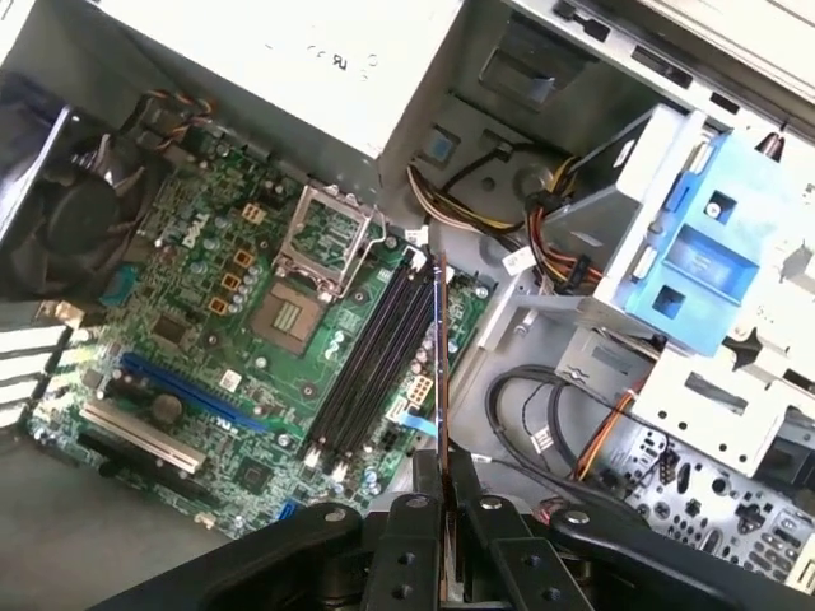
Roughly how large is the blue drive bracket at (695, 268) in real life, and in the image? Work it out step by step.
Actual size ≈ 8.1 cm
Edge pixels: (661, 333), (757, 153)
Size in pixels = √((757 - 661)² + (333 - 153)²) = 204 px
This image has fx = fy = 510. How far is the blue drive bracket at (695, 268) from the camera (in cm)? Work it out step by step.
Depth = focal length × actual size / size in pixels = 510 × 8.1 / 204 = 20.2 cm
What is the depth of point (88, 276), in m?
0.276
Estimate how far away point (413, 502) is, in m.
0.120
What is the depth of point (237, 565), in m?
0.088
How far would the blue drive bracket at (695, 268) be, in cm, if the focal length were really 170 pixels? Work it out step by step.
Depth = focal length × actual size / size in pixels = 170 × 8.1 / 204 = 6.8 cm
